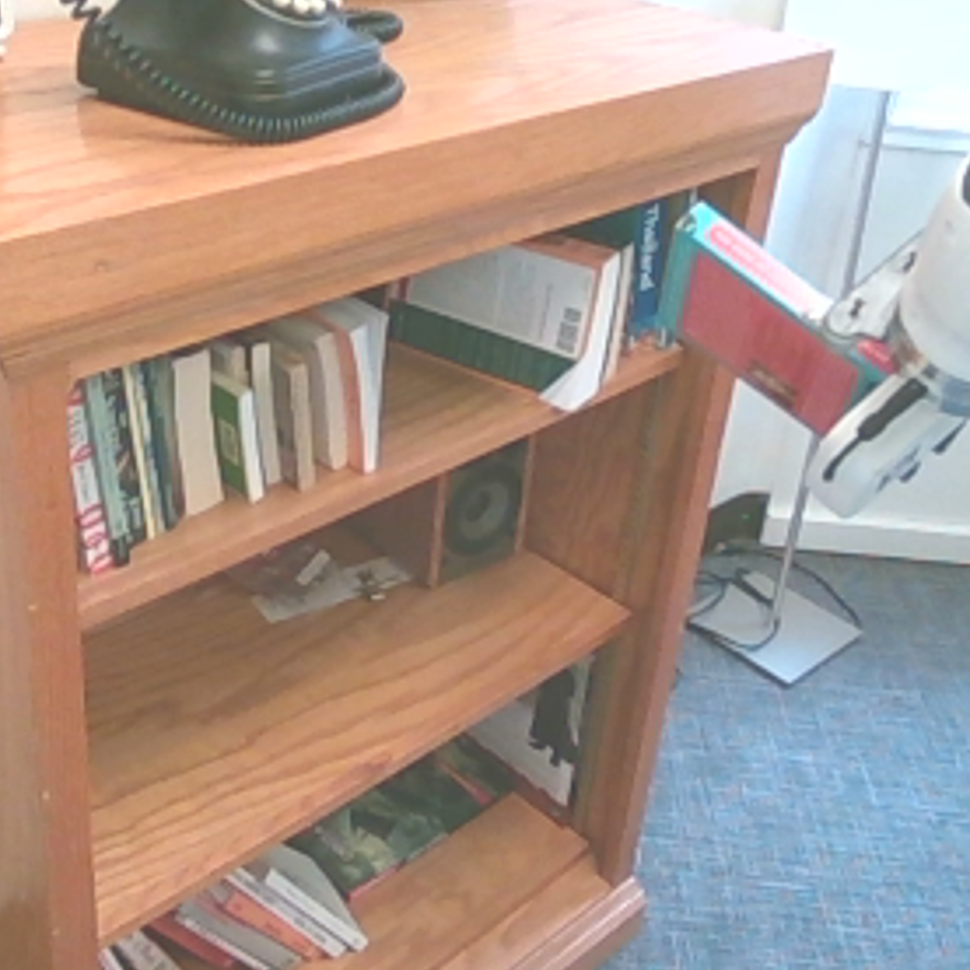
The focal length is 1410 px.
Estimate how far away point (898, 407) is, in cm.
75.0
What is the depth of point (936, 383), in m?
0.736
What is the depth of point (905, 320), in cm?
73.3
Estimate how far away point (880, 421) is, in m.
0.750
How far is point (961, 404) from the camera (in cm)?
74.2
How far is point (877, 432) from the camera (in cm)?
74.8
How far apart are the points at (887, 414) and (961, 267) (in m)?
0.124
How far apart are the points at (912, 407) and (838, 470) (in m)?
0.050
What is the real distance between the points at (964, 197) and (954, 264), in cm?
3.3
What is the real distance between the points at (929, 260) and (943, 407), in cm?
11.5
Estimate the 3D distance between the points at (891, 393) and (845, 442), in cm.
3.7
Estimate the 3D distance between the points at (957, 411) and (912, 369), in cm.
3.4
